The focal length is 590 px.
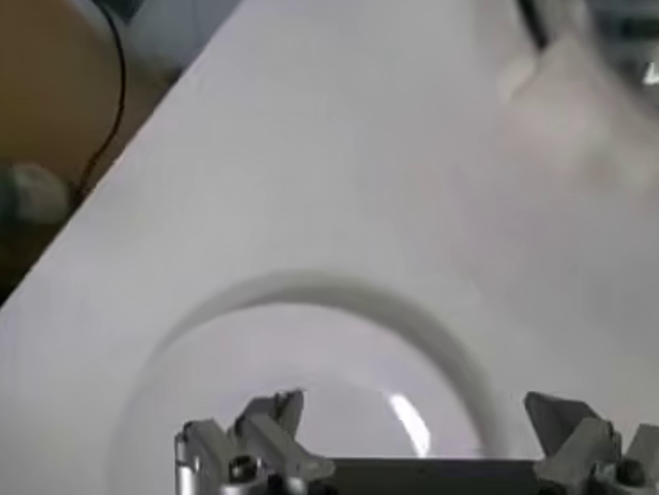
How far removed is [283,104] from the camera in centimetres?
48.1

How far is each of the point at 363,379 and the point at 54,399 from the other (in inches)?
10.37

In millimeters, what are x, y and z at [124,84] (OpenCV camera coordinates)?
(-379, -302, 1140)

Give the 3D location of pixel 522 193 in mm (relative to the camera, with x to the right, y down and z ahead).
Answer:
(158, -44, 467)

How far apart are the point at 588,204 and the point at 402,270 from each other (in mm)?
162

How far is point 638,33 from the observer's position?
1.007 ft

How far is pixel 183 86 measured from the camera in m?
0.489

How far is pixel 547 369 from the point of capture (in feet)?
1.556

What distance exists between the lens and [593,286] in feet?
1.529

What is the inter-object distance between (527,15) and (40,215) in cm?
106.6

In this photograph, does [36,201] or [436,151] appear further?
[36,201]

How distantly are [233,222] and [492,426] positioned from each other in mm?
277

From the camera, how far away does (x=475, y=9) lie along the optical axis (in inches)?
18.16

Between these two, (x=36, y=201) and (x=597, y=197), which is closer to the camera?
(x=597, y=197)

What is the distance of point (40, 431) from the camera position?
51.8cm

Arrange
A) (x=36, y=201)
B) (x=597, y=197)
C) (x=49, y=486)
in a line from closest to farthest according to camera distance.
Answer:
1. (x=597, y=197)
2. (x=49, y=486)
3. (x=36, y=201)

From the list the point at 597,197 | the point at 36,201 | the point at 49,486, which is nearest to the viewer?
the point at 597,197

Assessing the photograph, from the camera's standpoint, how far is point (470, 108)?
46.7 cm

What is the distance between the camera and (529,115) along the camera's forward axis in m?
0.286

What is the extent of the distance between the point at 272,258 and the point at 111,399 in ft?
0.601

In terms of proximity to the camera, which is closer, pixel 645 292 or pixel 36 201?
pixel 645 292

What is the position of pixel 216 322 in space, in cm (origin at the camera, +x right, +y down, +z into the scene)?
(-8.8, 6.0, 47.2)

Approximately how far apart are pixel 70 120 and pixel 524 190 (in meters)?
0.998
